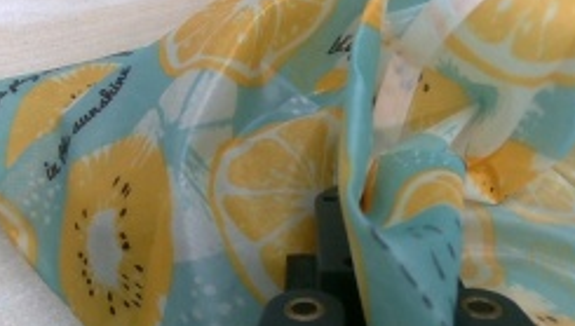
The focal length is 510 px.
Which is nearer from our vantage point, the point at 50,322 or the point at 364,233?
the point at 364,233

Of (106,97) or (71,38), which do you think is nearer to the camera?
(106,97)

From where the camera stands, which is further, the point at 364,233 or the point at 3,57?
the point at 3,57

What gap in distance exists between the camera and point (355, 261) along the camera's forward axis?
81 mm

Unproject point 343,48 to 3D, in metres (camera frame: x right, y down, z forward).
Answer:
(0.016, -0.032, 0.144)

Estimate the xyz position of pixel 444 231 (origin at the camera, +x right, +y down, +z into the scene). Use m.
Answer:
(0.026, 0.011, 0.081)

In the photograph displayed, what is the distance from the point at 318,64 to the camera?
0.462 feet

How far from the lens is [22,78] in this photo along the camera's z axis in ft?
0.543

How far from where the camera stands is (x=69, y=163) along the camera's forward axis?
0.134m

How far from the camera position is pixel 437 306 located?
0.068 m

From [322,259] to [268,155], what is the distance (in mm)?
44

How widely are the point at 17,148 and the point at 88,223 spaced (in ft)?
0.092

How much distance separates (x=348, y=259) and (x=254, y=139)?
51mm

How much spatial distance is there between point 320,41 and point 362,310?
83mm

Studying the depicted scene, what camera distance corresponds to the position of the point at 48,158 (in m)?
0.138

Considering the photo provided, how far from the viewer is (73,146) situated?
136 millimetres

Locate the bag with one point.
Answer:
[174,200]

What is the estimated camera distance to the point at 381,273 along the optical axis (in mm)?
75
